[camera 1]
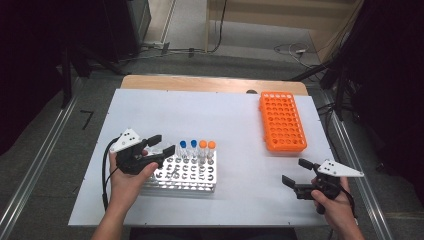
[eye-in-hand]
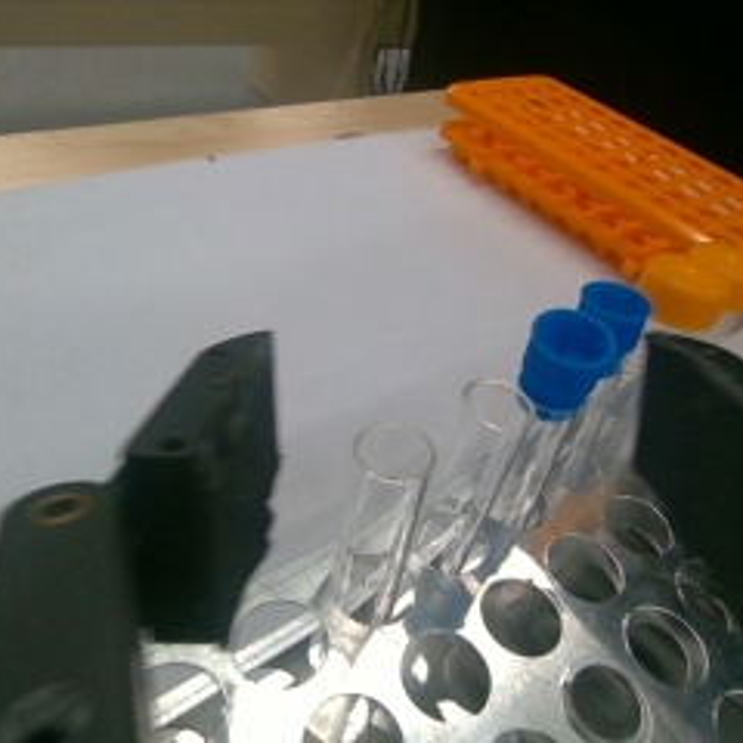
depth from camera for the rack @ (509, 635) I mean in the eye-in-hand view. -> About 14.3 cm.
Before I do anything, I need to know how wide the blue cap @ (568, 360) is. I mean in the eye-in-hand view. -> About 1.9 cm.
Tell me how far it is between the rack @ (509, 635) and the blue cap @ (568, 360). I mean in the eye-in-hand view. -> About 6.1 cm.
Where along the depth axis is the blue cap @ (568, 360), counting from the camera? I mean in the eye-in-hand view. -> About 12.7 cm.
